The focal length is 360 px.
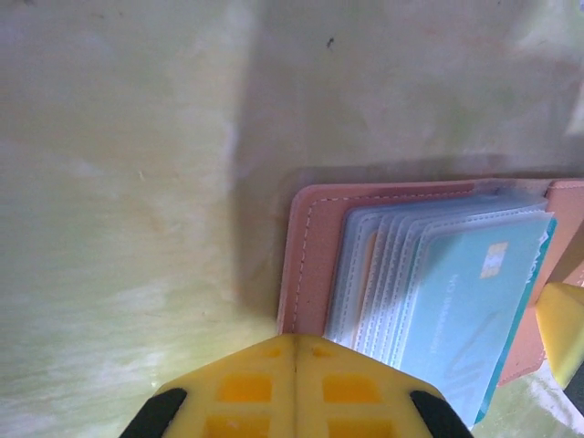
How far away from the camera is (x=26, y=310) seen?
64mm

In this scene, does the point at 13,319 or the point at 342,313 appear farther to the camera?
the point at 342,313

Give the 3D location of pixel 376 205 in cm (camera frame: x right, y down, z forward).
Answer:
(2.1, -0.3, 8.9)

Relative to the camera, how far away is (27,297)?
0.207 feet

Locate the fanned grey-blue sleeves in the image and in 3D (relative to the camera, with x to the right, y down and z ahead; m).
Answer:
(382, 264), at (0.022, 0.011, 0.086)

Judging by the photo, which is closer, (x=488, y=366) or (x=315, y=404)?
(x=315, y=404)

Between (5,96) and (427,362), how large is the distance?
0.368ft

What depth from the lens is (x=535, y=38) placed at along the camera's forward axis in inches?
4.00

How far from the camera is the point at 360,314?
90mm

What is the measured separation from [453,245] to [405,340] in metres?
0.028

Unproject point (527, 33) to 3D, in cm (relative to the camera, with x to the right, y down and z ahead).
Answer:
(6.6, -5.2, 9.9)

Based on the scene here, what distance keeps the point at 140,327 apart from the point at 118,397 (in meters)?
0.018

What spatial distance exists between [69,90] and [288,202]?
0.151 feet

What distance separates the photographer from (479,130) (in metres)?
0.105

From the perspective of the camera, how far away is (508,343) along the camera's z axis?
125mm

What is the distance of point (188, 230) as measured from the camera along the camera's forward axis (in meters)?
0.073

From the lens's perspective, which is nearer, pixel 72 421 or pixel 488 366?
pixel 72 421

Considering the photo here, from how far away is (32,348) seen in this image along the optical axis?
0.067 m
